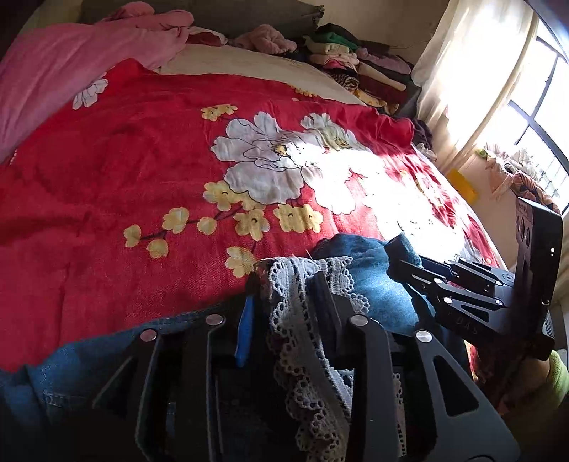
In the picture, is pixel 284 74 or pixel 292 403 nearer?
pixel 292 403

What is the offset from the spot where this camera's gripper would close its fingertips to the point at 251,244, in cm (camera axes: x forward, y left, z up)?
(1.9, 2.1, 2.3)

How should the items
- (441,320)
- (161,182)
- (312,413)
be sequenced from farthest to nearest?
1. (161,182)
2. (441,320)
3. (312,413)

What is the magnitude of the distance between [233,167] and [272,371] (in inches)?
6.52

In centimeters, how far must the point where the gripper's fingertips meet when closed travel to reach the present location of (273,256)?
2.5

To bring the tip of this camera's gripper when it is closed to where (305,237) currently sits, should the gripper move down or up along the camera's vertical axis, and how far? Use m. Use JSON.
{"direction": "up", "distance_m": 0.027}

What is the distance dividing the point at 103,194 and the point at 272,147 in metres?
0.178

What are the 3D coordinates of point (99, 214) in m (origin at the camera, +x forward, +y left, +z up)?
(0.120, 0.137, 0.009)

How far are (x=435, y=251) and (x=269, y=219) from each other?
21.5 cm

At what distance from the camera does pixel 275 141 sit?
0.246 metres

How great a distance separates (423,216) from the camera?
0.918ft

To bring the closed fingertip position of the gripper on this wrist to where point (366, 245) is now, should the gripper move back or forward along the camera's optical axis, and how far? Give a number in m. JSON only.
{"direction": "forward", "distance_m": 0.044}

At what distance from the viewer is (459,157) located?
120.8 centimetres

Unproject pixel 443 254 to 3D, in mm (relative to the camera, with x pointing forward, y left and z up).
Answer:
(228, -207, -36)

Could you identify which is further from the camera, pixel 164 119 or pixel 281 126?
pixel 281 126

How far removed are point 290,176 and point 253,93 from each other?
216 millimetres

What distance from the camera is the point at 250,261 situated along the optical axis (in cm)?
14.2

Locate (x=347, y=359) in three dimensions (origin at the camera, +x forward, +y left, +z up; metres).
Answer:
(0.065, -0.023, -0.047)

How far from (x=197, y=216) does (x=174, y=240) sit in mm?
25

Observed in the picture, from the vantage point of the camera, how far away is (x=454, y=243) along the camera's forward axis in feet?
0.844

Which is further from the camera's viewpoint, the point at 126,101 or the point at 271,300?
the point at 126,101

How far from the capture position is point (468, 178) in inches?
49.10

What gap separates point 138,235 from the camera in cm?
12.3

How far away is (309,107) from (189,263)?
334 mm

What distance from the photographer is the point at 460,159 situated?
1218 millimetres

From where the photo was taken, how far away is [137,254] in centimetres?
11.7

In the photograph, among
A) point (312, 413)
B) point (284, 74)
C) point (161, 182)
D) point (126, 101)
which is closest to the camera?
point (312, 413)
